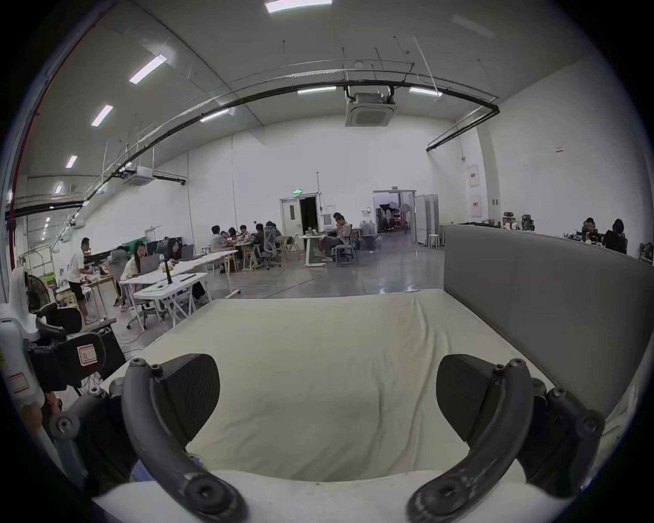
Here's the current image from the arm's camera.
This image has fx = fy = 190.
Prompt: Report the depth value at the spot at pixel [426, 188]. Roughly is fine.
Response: 654 centimeters

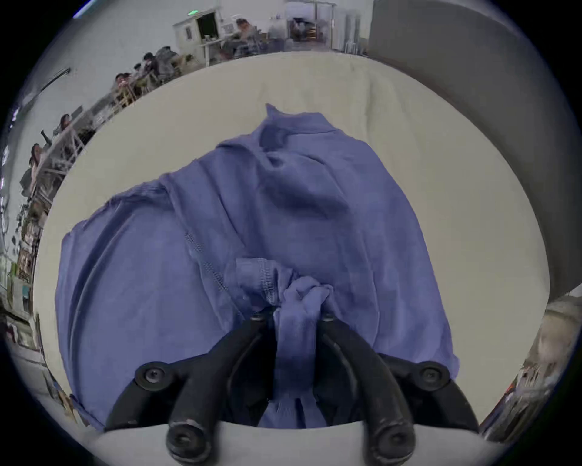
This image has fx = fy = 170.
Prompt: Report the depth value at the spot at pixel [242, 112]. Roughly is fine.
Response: 21 centimeters

